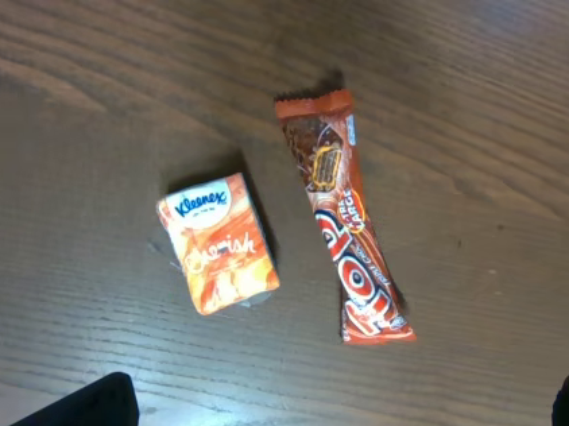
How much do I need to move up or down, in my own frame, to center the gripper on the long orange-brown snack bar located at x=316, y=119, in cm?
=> up: 2.1cm
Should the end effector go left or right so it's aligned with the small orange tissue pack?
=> left
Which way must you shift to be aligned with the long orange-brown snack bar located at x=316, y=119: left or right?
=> left
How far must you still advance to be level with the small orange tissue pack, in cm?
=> 16.7cm
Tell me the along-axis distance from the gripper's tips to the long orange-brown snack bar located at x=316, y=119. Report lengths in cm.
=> 21.4cm
